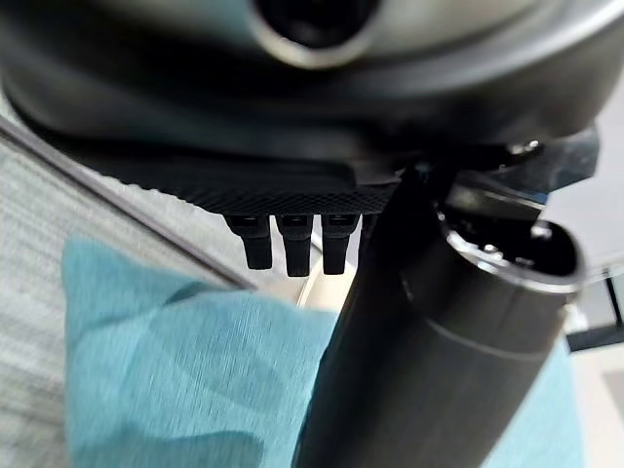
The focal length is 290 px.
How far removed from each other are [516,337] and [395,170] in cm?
4.2

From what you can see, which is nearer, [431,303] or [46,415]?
[431,303]

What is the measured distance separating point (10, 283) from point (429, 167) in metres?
0.20

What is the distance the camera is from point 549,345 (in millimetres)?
61

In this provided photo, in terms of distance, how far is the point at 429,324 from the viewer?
0.203 ft

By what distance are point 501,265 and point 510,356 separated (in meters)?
0.02

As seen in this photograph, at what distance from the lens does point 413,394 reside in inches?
2.65

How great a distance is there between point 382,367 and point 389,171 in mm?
45

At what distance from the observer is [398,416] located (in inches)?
2.77

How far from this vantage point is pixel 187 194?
0.248 ft

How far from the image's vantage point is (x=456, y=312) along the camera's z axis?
0.06 m

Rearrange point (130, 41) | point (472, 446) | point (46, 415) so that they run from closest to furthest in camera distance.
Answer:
point (130, 41) → point (472, 446) → point (46, 415)

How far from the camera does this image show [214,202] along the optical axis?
83 millimetres

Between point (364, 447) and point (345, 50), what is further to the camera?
point (364, 447)

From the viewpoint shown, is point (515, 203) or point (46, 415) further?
point (46, 415)

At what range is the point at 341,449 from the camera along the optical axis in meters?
0.08

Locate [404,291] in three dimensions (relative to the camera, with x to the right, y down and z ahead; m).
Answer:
(0.017, 0.010, 0.065)

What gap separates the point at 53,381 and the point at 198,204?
140 millimetres

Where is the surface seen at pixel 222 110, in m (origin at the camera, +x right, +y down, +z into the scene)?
(-0.018, -0.023, 0.052)

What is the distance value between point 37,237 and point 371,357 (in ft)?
0.61

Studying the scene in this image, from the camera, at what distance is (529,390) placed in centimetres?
6.6

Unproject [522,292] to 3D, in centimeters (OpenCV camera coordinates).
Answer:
(3.6, 0.9, 5.4)

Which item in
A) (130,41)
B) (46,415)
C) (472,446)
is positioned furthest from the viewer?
(46,415)
